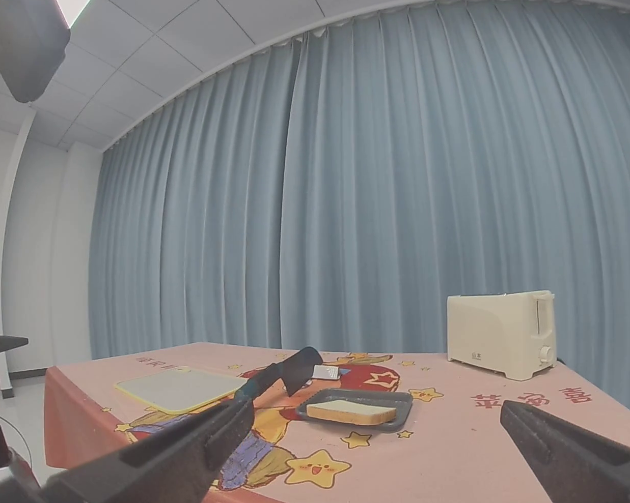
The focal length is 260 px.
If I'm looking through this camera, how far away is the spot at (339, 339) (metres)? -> 1.278 metres
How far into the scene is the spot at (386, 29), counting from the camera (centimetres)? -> 140.7 centimetres
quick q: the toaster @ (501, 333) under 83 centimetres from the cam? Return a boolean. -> true
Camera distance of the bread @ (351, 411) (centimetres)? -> 28.8 centimetres
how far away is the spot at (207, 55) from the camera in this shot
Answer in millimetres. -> 1937 millimetres
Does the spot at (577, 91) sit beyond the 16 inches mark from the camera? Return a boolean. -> true
